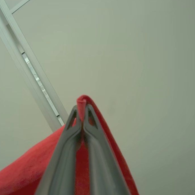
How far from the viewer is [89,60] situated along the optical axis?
51.6cm

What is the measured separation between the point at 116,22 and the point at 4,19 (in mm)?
412

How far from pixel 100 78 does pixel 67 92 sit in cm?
13.5

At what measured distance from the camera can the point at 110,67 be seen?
51.7cm

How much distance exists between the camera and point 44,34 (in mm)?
506

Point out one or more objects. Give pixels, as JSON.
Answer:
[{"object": "garment", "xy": [23, 174]}]

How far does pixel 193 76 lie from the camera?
514 mm

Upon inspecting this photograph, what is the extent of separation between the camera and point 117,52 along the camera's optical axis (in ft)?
1.70

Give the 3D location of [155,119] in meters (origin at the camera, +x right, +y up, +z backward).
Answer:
(0.200, -0.075, -0.513)

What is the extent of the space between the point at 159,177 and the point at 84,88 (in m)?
0.41

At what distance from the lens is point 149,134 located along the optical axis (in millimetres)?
512

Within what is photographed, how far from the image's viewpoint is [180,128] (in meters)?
0.51

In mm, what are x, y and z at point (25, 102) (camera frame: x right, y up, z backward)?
(-280, -19, -507)

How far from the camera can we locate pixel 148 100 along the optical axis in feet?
1.69

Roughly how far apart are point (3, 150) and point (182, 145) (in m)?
0.66
